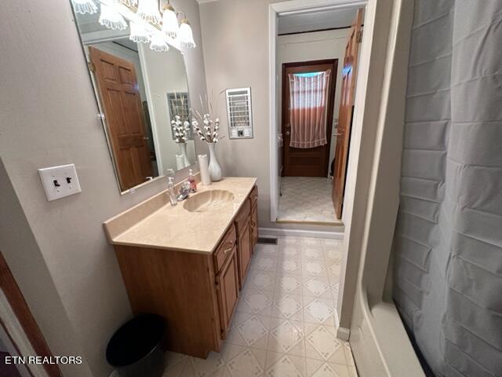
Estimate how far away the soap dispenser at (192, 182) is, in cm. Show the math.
Endpoints: (189, 168), (194, 192)
Physical span: about 21.9 cm
Span in the image = sqrt((194 - 189)^2 + (192 - 168)^2) = 25 px
Focal length: about 200 px
Distance from the camera = focal length * physical span / span in the image = 200 * 21.9 / 25 = 175.2 cm
